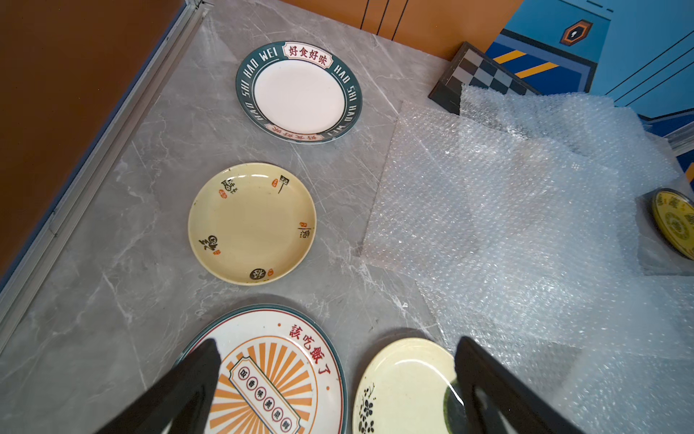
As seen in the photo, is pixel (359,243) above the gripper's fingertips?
Yes.
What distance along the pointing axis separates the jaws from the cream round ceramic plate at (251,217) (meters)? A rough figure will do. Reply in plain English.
To be level with the cream round ceramic plate at (251,217), the gripper must still advance 0.22 m.
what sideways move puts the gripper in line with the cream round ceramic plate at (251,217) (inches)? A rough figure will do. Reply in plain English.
Lining my fingers up with the cream round ceramic plate at (251,217) takes a sideways move of 4 in to the left.
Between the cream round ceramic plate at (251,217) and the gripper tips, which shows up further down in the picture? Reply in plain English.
The gripper tips are further down in the picture.
